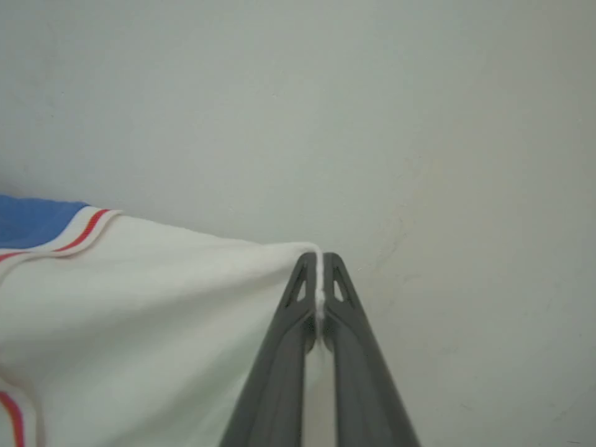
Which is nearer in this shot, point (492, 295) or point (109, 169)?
point (109, 169)

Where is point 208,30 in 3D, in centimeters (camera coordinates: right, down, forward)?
(-5.1, -11.0, 17.5)

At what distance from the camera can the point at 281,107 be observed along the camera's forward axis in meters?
0.20

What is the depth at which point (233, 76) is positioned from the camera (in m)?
0.19

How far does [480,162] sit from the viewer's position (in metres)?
0.22

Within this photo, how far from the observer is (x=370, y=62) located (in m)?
0.19

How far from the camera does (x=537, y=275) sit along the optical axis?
0.27m

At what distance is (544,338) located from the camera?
306 mm

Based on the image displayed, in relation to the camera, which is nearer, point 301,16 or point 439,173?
point 301,16

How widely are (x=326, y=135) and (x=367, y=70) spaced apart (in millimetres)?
48

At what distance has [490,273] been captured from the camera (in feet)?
0.86

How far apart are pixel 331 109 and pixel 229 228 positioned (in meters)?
0.11

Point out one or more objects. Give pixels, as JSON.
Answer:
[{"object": "garment", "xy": [131, 298]}]

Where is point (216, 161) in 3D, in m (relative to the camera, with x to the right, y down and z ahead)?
(-0.053, -0.041, 0.205)

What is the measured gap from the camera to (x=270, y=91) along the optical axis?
19.1 cm

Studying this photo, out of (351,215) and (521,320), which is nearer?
(351,215)

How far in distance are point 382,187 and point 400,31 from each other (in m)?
0.10

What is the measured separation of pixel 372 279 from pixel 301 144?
4.98 inches
